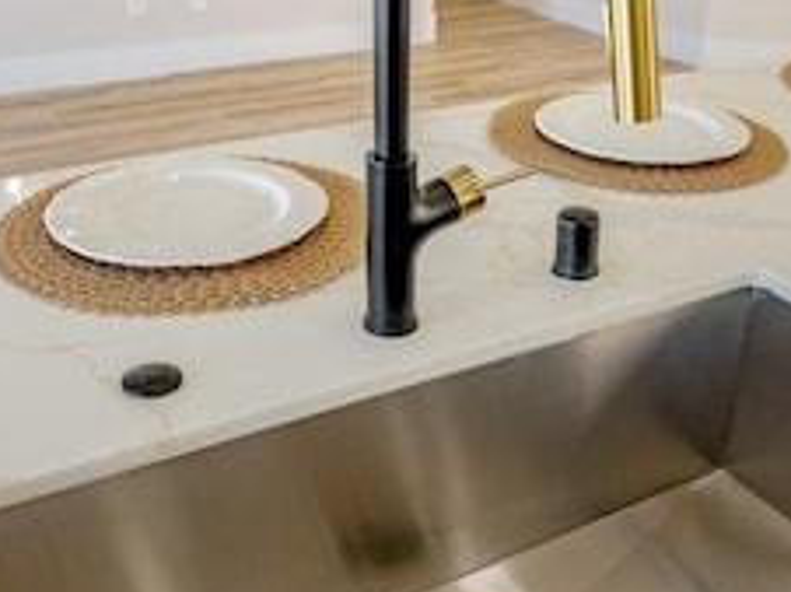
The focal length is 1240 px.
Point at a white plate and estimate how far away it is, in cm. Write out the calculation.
Position in the image: (183, 211)
Edges: (43, 218), (327, 204)
Apparent span = √((327 - 43)² + (218 - 204)²) = 284 px
Real span ≈ 25.2 cm
Distance = focal length · real span / apparent span = 1240 · 25.2 / 284 = 110.0 cm
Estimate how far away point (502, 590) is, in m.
1.08
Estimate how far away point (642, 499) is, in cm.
117.3
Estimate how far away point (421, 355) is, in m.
0.94
